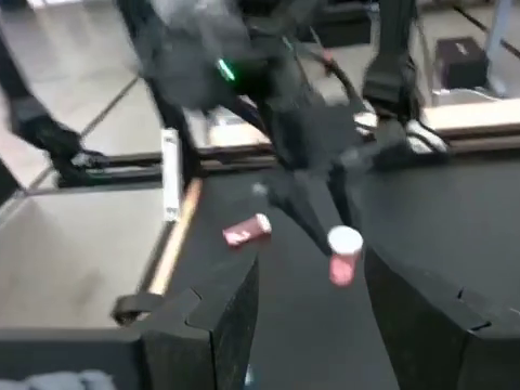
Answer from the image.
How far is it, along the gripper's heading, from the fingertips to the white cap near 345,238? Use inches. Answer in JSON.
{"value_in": 7.1}
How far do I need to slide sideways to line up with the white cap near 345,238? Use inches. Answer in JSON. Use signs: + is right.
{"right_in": 1.9}
